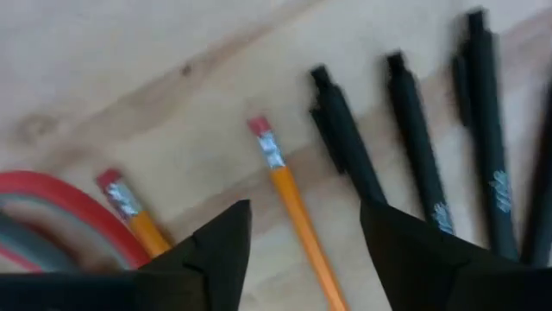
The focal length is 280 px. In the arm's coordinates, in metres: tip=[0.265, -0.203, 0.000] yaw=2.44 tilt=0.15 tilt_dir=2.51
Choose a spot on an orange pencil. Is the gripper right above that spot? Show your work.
Orange pencil: pixel (294, 208)
Where the gripper would land: (301, 202)
Gap right in the image ≈ -0.003 m
Gap up in the image ≈ -0.003 m
Image right, in the arm's axes = (cos(yaw), sin(yaw)) = (cos(2.44), sin(2.44)) = (-0.764, 0.645)
Image up, in the arm's axes = (-sin(yaw), cos(yaw)) = (-0.645, -0.764)
Move = gap right × image right + gap up × image up = -0.003 × (-0.764, 0.645) + (-0.003) × (-0.645, -0.764) = (0.004, 0.000) m
Goal = tip + move = (0.265, -0.203) + (0.004, 0.000) = (0.269, -0.203) m
Distance to move = √(0.004² + 0.000²) = 0.004 m
Lined up (within 0.02 m)? 0.004 < 0.02, so yes
